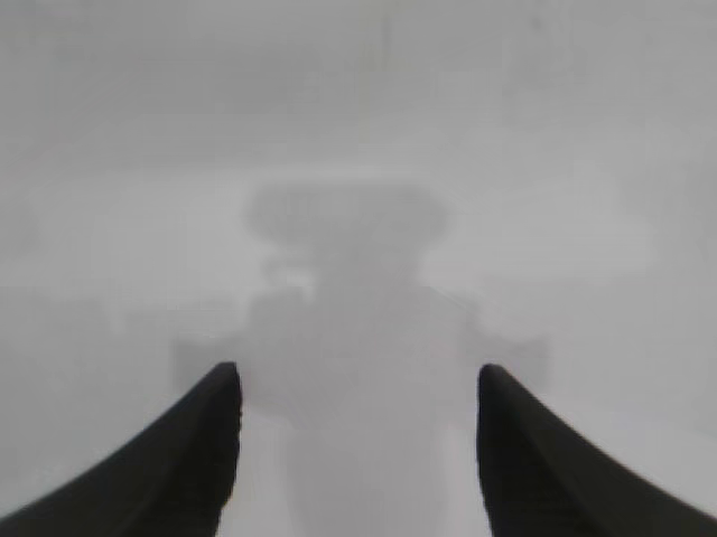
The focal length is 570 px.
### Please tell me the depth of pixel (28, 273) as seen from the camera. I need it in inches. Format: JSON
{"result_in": 8.9}

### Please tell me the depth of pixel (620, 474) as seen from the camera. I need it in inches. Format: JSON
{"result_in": 3.2}

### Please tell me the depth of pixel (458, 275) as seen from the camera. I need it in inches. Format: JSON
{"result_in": 9.1}

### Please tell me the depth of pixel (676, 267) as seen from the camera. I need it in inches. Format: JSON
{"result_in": 9.3}

